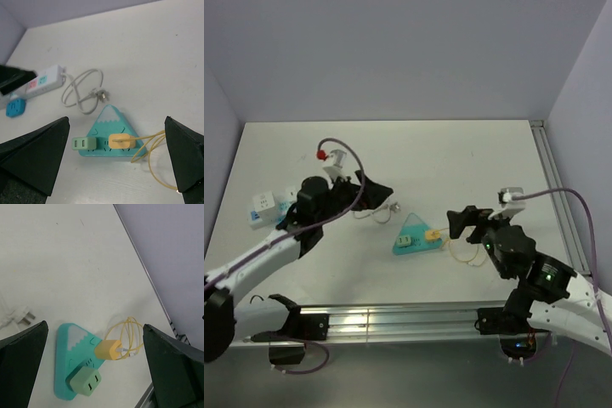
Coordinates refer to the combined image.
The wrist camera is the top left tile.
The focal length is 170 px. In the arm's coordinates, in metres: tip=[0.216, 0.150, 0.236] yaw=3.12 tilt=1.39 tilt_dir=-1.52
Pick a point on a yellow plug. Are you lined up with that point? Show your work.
Yellow plug: pixel (121, 141)
Where the gripper would land if it went straight down: (161, 161)
Offset right in the picture ~ -0.057 m
Offset up in the picture ~ 0.027 m
Picture right, in the arm's axes = (cos(yaw), sin(yaw)) = (cos(3.12), sin(3.12)) = (-1.000, 0.022)
Picture up, in the arm's axes = (-sin(yaw), cos(yaw)) = (-0.022, -1.000)
Move = offset right * picture right + offset up * picture up = -0.057 * (-1.000, 0.022) + 0.027 * (-0.022, -1.000) = (0.056, -0.028) m
Goal = tip + move = (0.216, 0.150) + (0.056, -0.028) = (0.272, 0.122) m
Distance to move = sqrt(0.056**2 + (-0.028)**2) = 0.063 m
Lined up (within 0.02 m)? 0.063 >= 0.02, so no
